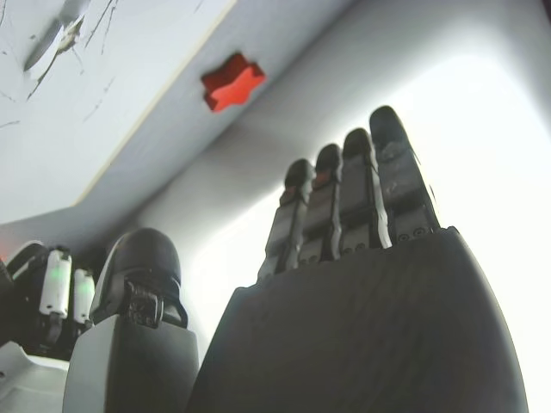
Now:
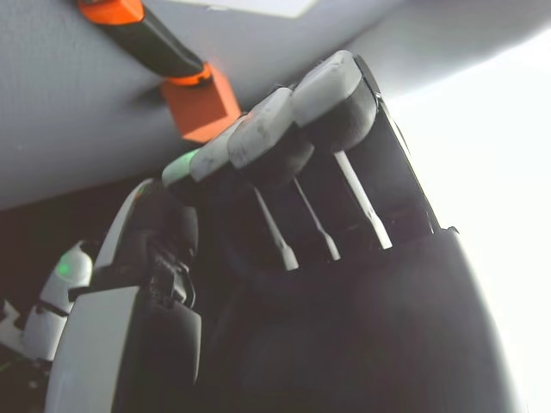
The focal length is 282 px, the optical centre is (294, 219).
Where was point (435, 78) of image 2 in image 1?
[239, 209]
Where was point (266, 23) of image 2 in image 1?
[43, 216]
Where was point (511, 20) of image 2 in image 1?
[274, 165]
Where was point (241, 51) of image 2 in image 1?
[31, 235]
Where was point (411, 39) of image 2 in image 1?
[212, 182]
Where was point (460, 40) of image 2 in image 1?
[247, 181]
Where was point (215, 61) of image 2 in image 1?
[4, 250]
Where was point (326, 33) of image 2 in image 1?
[130, 193]
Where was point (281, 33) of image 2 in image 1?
[72, 212]
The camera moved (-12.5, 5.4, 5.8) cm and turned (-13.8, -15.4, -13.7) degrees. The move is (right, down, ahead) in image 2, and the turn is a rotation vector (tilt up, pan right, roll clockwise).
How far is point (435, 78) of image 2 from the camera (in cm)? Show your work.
Same point in image 1: (239, 209)
Lens distortion: small
With the camera's turn undone = (239, 209) rotated by (13.8, 15.4, 13.7) degrees = (327, 136)
Disparity in x = 327 - 435 = -108 px
Pixels from centre = 327 - 294 = 33 px
Depth = (focal length * move right - pixels from centre * move ahead) / disparity = (282 * (-12.5) - 33 * 5.8) / (-108) = (-3525 - 191.4) / (-108) = -3716.4 / (-108) = 34.4 cm
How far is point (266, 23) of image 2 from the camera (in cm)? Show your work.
Same point in image 1: (43, 216)
Lens distortion: small
With the camera's turn undone = (43, 216) rotated by (13.8, 15.4, 13.7) degrees = (160, 109)
Disparity in x = 160 - 266 = -106 px
Pixels from centre = 160 - 294 = -134 px
Depth = (focal length * move right - pixels from centre * move ahead) / disparity = (282 * (-12.5) - (-134) * 5.8) / (-106) = (-3525 - (-777.2)) / (-106) = -2747.8 / (-106) = 25.9 cm
